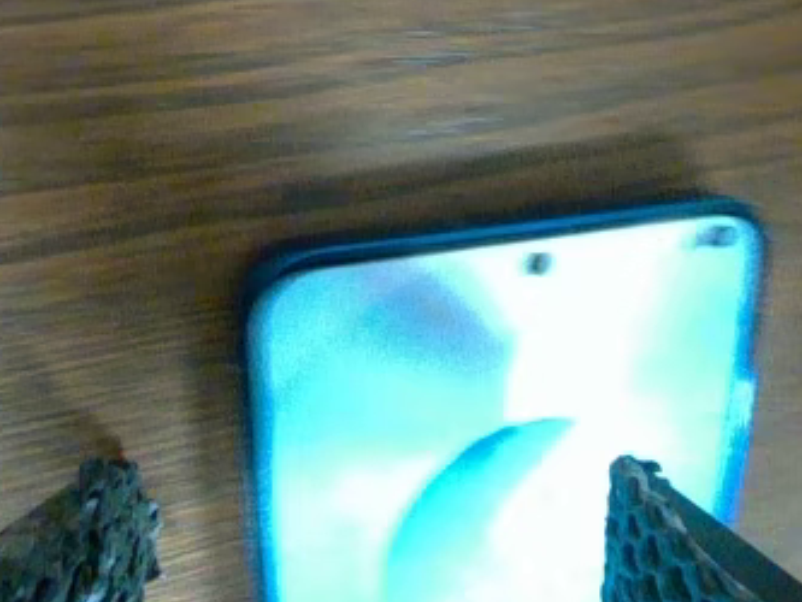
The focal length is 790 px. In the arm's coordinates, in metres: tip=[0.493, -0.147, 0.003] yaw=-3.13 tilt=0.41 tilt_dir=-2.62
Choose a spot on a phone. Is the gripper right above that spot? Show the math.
Phone: at (475, 359)
Where the gripper would land: (370, 487)
Offset right in the image ≈ 0.014 m
Offset up in the image ≈ 0.016 m
Image right, in the arm's axes = (cos(yaw), sin(yaw)) = (cos(-3.13), sin(-3.13)) = (-1.000, -0.012)
Image up, in the arm's axes = (-sin(yaw), cos(yaw)) = (0.012, -1.000)
Move = offset right × image right + offset up × image up = 0.014 × (-1.000, -0.012) + 0.016 × (0.012, -1.000) = (-0.014, -0.016) m
Goal = tip + move = (0.493, -0.147) + (-0.014, -0.016) = (0.479, -0.163) m
Distance to move = √((-0.014)² + (-0.016)²) = 0.021 m
Lined up (within 0.02 m)? 0.021 ≥ 0.02, so no
